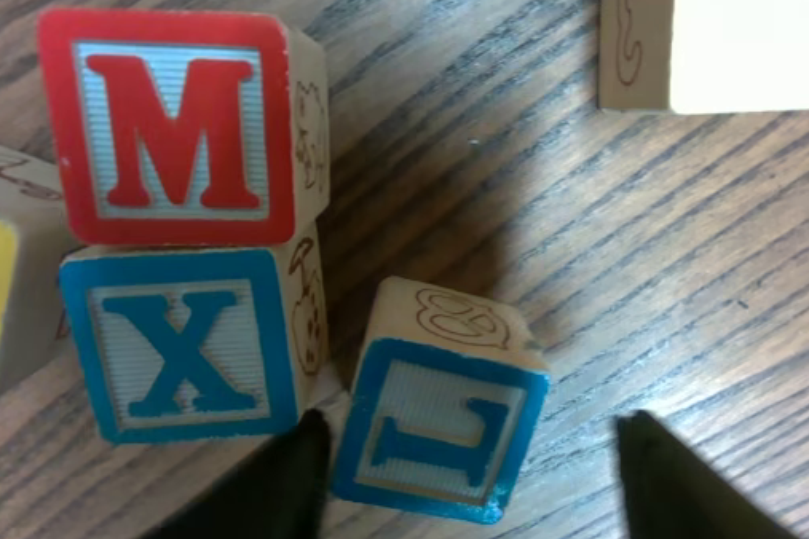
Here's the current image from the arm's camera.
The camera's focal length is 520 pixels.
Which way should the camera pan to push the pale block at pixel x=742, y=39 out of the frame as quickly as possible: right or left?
Left
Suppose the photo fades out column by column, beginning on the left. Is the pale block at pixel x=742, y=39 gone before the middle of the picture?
No
